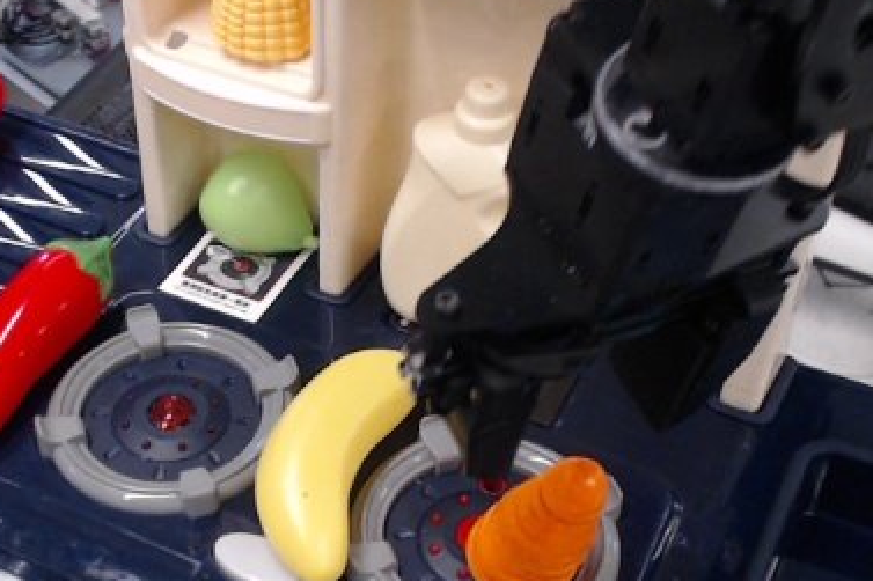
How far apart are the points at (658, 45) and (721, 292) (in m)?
0.088
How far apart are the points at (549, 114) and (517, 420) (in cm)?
6.9
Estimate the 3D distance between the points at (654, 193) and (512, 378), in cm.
5.4
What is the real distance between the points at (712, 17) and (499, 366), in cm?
9.1
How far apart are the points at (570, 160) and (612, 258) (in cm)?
2.3
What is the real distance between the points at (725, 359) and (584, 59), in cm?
9.7
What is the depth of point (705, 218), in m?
0.284
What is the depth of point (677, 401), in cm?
36.1
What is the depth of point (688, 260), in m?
0.296
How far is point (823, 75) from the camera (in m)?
0.235
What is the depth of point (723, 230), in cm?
29.1
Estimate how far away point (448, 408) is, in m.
0.349
